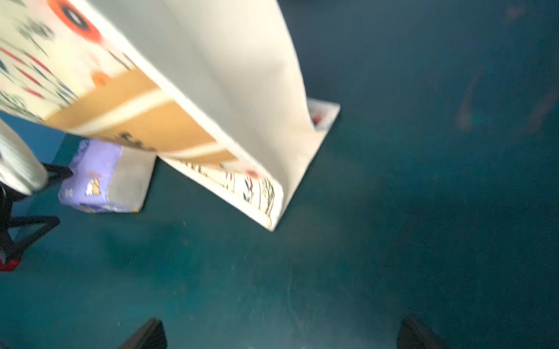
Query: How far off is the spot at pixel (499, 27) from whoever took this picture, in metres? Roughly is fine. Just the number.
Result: 0.26
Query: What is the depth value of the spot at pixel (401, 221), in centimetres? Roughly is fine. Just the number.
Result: 22
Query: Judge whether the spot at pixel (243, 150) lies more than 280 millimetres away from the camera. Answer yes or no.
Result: No.
